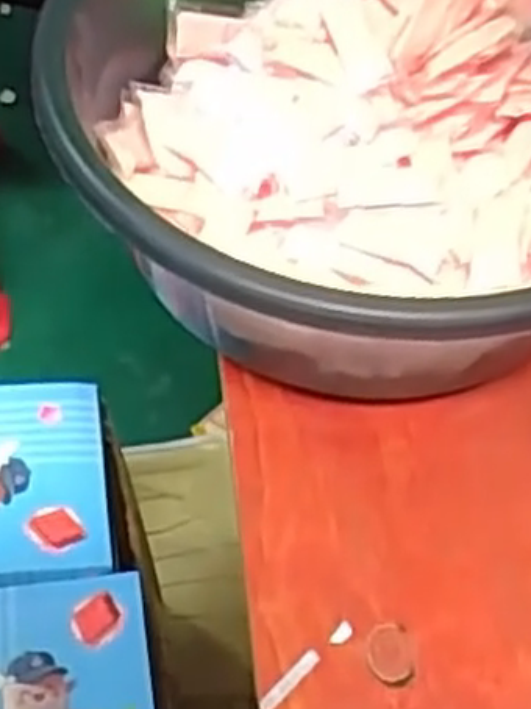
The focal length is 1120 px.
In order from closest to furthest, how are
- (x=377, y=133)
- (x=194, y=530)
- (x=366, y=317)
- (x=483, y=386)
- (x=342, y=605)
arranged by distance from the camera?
(x=366, y=317), (x=342, y=605), (x=483, y=386), (x=377, y=133), (x=194, y=530)

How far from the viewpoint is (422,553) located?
1.382 feet

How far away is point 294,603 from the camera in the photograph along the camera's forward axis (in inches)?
15.96

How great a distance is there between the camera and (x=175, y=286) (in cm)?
43.0

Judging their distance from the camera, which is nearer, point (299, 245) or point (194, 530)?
point (299, 245)

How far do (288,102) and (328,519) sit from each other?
193 millimetres

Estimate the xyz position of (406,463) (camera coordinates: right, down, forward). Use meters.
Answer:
(0.056, 0.044, 0.445)

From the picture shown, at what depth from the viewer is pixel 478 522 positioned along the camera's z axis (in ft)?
1.405

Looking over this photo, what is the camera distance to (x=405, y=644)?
398 millimetres

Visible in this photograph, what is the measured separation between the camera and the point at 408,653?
39.7cm

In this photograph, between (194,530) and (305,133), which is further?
(194,530)

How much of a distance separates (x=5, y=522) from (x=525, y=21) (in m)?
0.435

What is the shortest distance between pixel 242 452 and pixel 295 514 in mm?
38

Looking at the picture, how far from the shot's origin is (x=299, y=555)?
416mm

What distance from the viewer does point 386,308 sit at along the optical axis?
364 mm

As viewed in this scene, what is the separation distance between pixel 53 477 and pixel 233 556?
38.5cm

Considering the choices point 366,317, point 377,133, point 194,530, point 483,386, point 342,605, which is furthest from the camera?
point 194,530

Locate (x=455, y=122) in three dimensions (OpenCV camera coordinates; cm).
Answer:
(8.4, -10.2, 50.1)

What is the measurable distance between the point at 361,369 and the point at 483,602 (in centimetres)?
9.8

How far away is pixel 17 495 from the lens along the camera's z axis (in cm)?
72.4

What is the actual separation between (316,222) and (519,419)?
0.116 m

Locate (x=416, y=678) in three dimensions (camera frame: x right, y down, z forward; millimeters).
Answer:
(53, 115, 390)
